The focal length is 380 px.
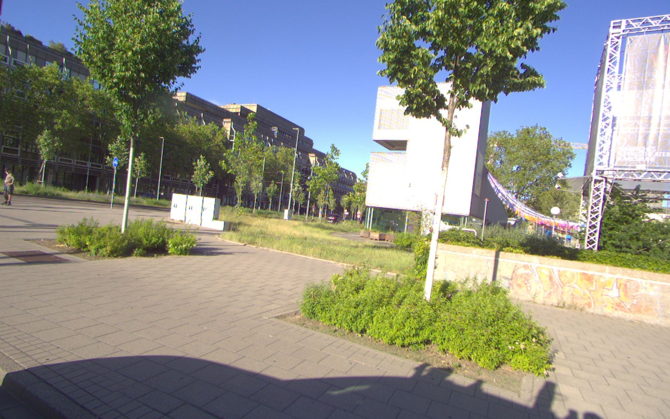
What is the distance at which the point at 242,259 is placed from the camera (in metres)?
8.92

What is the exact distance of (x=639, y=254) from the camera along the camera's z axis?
511 inches

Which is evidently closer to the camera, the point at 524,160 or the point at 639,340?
the point at 639,340

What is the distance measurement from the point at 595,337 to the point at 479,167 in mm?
29090

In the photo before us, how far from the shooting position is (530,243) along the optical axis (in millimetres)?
14636

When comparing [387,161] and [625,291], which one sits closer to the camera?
[625,291]

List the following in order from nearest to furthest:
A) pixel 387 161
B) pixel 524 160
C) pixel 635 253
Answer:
pixel 635 253 → pixel 387 161 → pixel 524 160

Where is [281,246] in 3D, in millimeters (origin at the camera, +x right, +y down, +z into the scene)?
(-1656, 1101, 11672)

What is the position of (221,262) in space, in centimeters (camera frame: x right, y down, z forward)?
(-246, 111, 818)

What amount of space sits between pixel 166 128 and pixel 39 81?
179 ft

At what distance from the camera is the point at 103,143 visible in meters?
58.8

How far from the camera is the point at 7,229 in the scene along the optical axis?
9.89 meters

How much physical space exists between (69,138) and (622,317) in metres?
60.2

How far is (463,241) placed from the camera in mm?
10386

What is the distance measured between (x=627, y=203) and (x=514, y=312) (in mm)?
12769

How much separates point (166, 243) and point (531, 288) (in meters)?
8.20

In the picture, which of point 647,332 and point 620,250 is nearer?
point 647,332

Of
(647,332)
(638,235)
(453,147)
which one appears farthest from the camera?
(638,235)

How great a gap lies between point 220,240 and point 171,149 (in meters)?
61.4

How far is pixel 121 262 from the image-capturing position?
7126 millimetres

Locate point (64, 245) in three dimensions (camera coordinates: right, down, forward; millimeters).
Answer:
(-5938, 770, 8231)

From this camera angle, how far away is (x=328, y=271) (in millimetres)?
8709

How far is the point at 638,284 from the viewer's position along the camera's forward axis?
7.14 m
